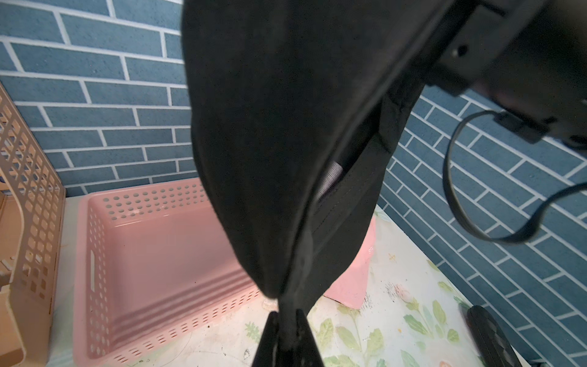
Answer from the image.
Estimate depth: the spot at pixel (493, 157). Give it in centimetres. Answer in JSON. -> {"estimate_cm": 47.1}
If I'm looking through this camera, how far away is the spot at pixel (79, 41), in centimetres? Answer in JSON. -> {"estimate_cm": 30.1}
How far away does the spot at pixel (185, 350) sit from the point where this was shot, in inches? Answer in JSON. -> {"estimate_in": 12.1}
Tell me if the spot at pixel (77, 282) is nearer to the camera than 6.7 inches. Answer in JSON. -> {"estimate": false}
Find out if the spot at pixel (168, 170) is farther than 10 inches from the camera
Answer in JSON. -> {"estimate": true}
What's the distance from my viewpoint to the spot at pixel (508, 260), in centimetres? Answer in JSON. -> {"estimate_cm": 48.2}
